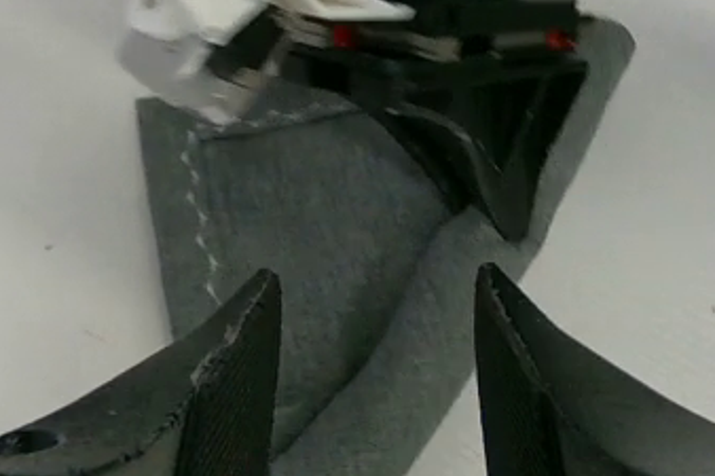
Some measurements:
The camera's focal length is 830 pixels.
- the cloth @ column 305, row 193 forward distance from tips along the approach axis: 154 millimetres
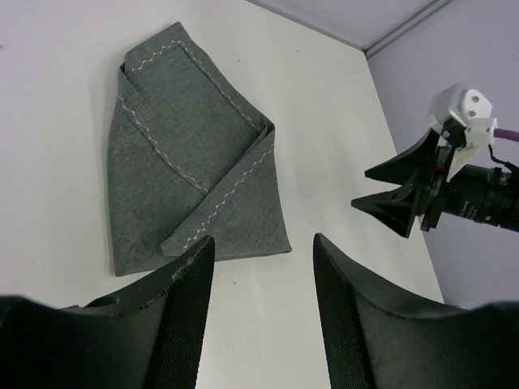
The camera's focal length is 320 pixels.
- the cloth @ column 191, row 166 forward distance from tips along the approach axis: 211 millimetres
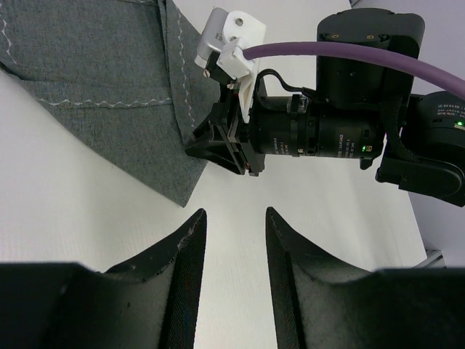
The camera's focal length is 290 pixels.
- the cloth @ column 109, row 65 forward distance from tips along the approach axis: 255 millimetres
